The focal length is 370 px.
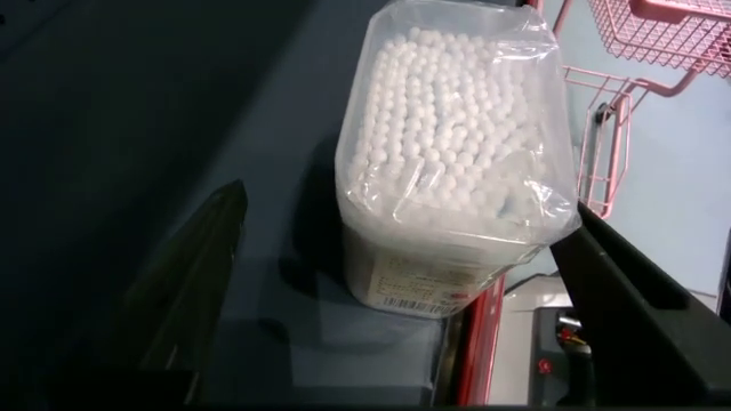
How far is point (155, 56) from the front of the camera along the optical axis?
22.9cm

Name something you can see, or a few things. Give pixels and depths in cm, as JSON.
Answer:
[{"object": "pink cart", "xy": [661, 33], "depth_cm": 61.2}]

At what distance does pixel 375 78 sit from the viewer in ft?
0.351

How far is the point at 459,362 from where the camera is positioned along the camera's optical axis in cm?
15.1

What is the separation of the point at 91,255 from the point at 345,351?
124 mm

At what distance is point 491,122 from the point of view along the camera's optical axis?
0.322ft

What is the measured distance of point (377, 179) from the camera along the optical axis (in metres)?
0.090

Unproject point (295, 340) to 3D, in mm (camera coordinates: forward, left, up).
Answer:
(152, 28, -53)

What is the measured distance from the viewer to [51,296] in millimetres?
161

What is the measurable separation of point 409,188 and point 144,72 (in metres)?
0.212

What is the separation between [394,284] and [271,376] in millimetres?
67

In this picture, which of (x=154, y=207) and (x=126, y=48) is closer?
(x=154, y=207)

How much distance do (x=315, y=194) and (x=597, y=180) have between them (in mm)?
1215

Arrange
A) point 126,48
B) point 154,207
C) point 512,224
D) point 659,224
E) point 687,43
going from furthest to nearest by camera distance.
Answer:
point 659,224, point 687,43, point 126,48, point 154,207, point 512,224

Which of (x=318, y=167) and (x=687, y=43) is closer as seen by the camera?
(x=318, y=167)

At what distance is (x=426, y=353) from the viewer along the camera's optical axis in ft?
0.492

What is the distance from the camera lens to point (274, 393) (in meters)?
0.144

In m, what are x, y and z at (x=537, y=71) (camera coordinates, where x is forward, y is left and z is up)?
(0.109, -0.051, 0.041)
